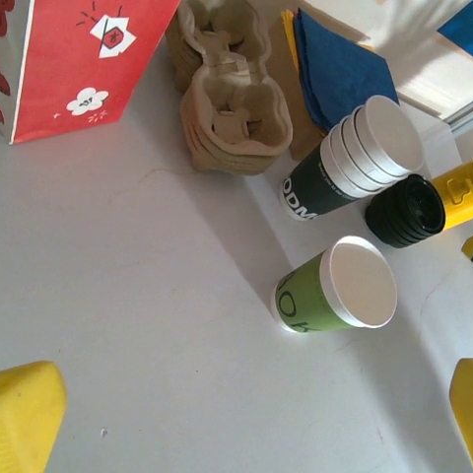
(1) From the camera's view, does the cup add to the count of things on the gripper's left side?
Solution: no
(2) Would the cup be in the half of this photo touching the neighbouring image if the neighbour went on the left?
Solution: no
